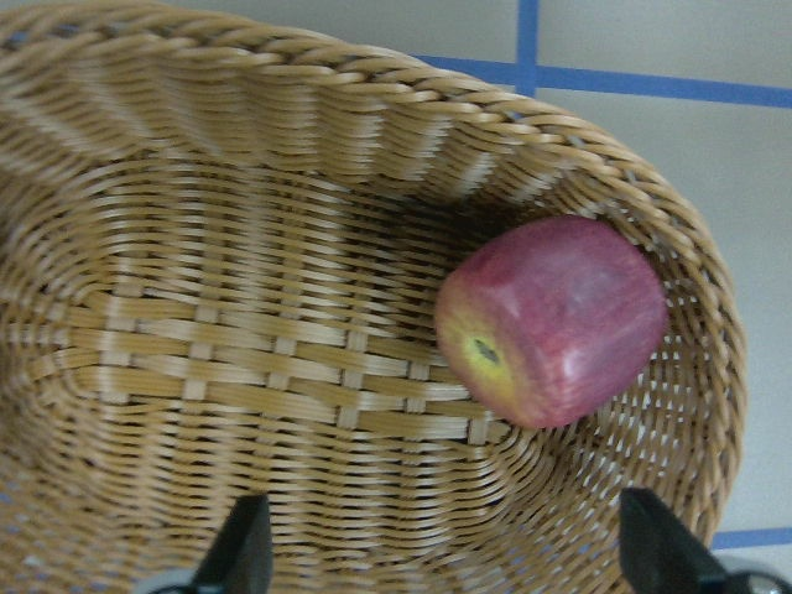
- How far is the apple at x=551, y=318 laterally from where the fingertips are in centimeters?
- Best guess: 4.1 centimetres right.
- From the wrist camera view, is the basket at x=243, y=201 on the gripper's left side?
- yes
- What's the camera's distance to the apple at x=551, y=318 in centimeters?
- Somewhere near 20.2 centimetres.
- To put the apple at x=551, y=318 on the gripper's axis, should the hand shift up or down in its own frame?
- It's up.
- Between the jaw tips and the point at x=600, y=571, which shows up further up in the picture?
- In the picture, the jaw tips appear further up.
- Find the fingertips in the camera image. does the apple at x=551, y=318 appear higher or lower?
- The apple at x=551, y=318 is higher in the camera image.
